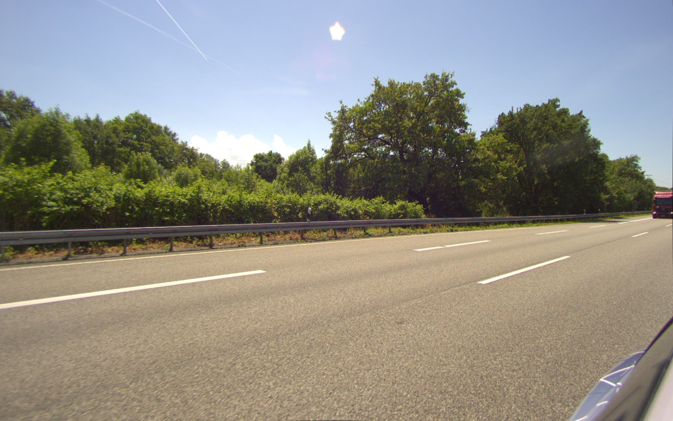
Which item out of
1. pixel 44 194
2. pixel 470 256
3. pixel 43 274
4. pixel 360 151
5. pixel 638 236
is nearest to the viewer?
pixel 43 274

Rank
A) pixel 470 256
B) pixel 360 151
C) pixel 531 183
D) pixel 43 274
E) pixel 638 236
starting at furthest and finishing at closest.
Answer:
1. pixel 531 183
2. pixel 360 151
3. pixel 638 236
4. pixel 470 256
5. pixel 43 274

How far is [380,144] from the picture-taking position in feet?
134

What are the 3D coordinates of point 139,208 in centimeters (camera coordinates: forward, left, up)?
(1260, 698, -6)

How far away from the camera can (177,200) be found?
518 inches

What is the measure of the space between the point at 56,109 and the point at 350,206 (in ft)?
57.5

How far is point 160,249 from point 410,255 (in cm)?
783

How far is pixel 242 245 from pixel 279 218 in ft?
14.0

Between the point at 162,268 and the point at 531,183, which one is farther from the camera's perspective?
the point at 531,183

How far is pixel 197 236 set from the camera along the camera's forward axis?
1381 cm

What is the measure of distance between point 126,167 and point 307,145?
68.5ft

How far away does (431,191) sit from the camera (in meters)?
33.4

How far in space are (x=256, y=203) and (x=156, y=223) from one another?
4338 millimetres

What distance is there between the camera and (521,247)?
40.3ft

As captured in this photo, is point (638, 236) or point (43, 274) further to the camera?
point (638, 236)

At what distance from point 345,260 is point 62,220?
30.5ft

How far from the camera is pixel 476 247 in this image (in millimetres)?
12466

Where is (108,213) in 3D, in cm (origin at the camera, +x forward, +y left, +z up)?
(1151, 739, -21)

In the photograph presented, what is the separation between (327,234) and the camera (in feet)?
49.5

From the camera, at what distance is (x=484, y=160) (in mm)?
33828

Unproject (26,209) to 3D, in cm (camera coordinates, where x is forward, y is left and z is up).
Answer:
(1073, 942, -8)

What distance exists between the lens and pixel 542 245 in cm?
1311
